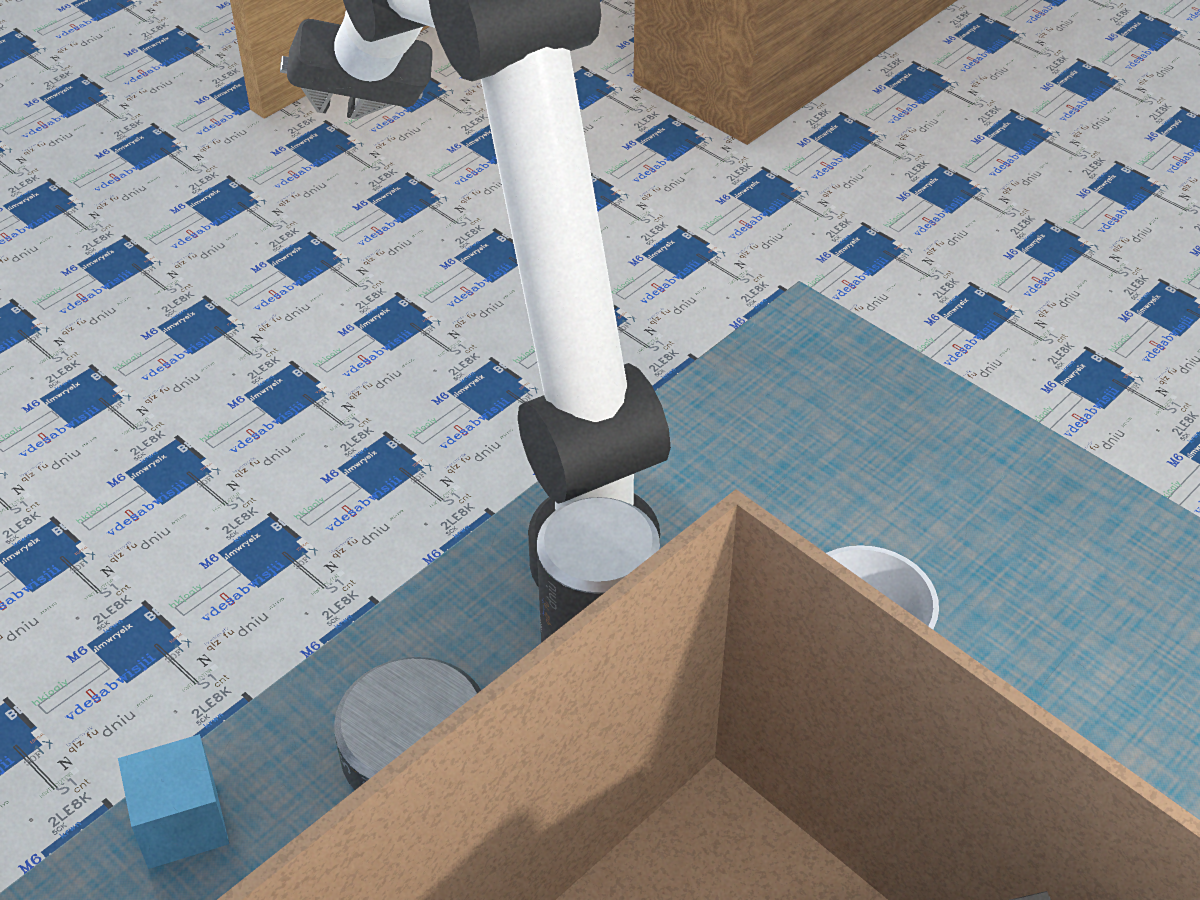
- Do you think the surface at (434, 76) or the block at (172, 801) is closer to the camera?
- The block at (172, 801)
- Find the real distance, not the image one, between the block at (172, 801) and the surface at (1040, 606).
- 51.8 cm
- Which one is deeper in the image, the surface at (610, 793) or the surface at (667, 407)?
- The surface at (667, 407)
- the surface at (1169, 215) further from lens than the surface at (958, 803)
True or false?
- True
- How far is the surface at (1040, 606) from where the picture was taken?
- 103.0 cm
